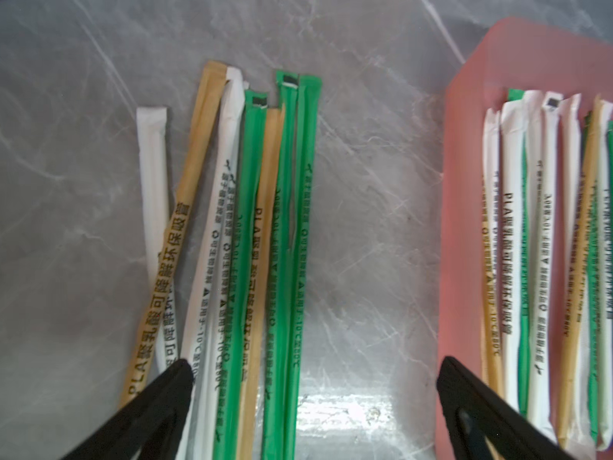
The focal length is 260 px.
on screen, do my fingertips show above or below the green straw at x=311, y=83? below
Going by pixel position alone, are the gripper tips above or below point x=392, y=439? above
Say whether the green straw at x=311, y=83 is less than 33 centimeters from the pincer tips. yep
